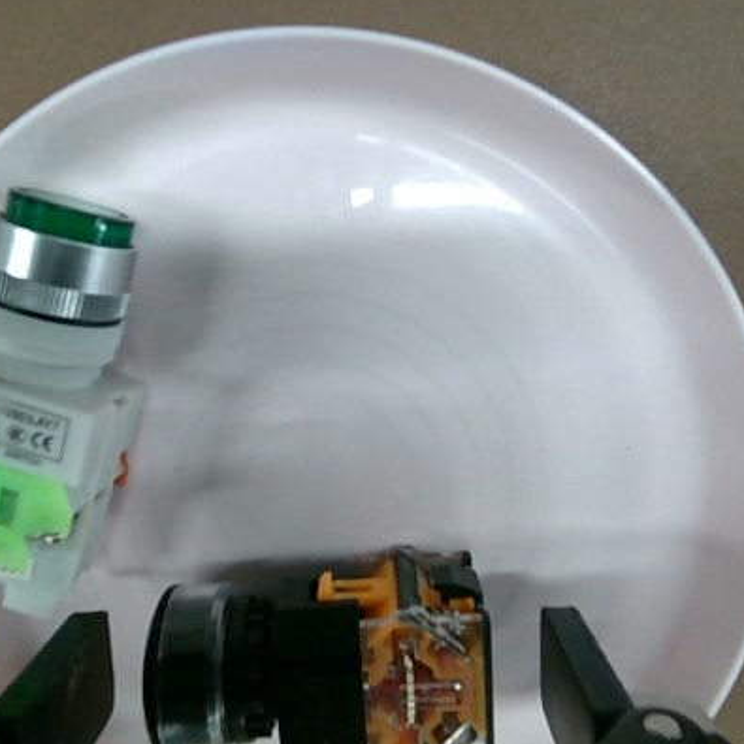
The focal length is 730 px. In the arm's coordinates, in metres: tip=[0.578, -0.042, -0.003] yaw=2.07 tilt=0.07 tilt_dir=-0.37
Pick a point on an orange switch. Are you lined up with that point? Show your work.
Orange switch: at (323, 677)
Going straight down, the gripper lands at: (325, 622)
Offset right in the picture ≈ 0.002 m
Offset up in the picture ≈ 0.001 m
Picture right, in the arm's axes = (cos(yaw), sin(yaw)) = (cos(2.07), sin(2.07)) = (-0.479, 0.878)
Picture up, in the arm's axes = (-sin(yaw), cos(yaw)) = (-0.878, -0.479)
Move = offset right × picture right + offset up × picture up = 0.002 × (-0.479, 0.878) + 0.001 × (-0.878, -0.479) = (-0.002, 0.001) m
Target = tip + move = (0.578, -0.042) + (-0.002, 0.001) = (0.576, -0.041) m
Length of the move = √((-0.002)² + 0.001²) = 0.002 m
Lined up (within 0.02 m)? 0.002 < 0.02, so yes
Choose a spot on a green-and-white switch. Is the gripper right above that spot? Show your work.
Green-and-white switch: at (21, 411)
Going straight down, the gripper lands at: (325, 622)
Offset right in the picture ≈ -0.051 m
Offset up in the picture ≈ 0.055 m
Picture right, in the arm's axes = (cos(yaw), sin(yaw)) = (cos(2.07), sin(2.07)) = (-0.479, 0.878)
Picture up, in the arm's axes = (-sin(yaw), cos(yaw)) = (-0.878, -0.479)
Move = offset right × picture right + offset up × picture up = -0.051 × (-0.479, 0.878) + 0.055 × (-0.878, -0.479) = (-0.024, -0.071) m
Target = tip + move = (0.578, -0.042) + (-0.024, -0.071) = (0.554, -0.113) m
Length of the move = √((-0.024)² + (-0.071)²) = 0.075 m
Lined up (within 0.02 m)? 0.075 ≥ 0.02, so no
